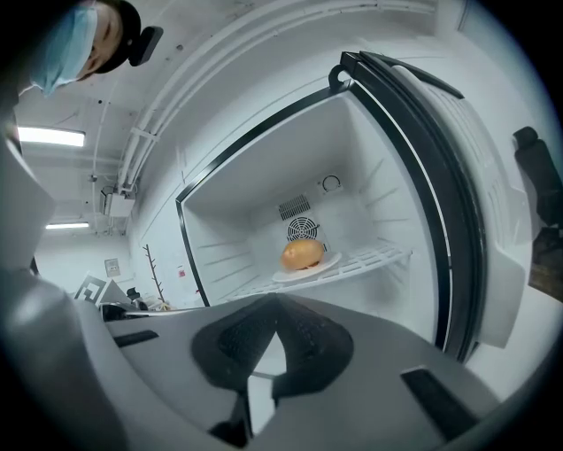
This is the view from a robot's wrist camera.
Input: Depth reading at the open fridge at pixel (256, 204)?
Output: About 40.3 cm.
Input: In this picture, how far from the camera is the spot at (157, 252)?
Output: About 140.1 cm.
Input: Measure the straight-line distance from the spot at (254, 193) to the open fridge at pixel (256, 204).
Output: About 6.8 cm.
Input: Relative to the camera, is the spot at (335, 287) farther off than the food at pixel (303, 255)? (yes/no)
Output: Yes.
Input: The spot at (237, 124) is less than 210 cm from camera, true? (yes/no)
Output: Yes.
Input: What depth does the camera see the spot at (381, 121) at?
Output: About 11.3 cm.
